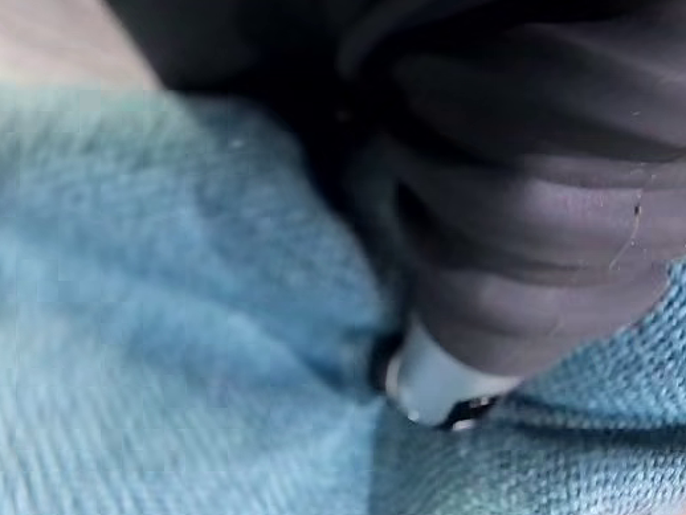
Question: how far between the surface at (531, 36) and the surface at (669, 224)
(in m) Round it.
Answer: About 0.04 metres.

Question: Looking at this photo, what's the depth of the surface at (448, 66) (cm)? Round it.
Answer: About 8 centimetres.

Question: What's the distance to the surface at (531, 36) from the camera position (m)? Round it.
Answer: About 0.07 metres.

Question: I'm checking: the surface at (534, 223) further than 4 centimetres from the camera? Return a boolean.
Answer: True

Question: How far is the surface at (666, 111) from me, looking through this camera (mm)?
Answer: About 80 millimetres.

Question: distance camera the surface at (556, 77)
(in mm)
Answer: About 69 millimetres.

